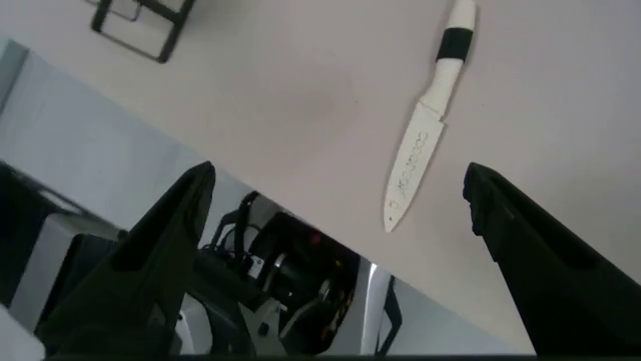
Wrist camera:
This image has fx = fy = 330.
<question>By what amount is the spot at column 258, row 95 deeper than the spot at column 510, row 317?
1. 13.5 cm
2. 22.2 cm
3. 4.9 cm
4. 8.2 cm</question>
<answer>3.</answer>
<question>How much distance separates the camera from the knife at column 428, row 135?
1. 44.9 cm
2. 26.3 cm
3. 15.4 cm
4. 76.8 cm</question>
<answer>2.</answer>
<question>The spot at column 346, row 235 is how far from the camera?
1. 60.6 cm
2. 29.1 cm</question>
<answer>2.</answer>
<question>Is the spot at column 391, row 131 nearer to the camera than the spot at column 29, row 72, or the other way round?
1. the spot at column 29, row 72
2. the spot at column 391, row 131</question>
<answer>2.</answer>
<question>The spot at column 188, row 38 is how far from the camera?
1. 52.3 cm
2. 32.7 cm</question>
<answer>2.</answer>
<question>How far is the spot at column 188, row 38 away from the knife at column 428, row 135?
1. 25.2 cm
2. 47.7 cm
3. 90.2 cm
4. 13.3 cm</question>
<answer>1.</answer>
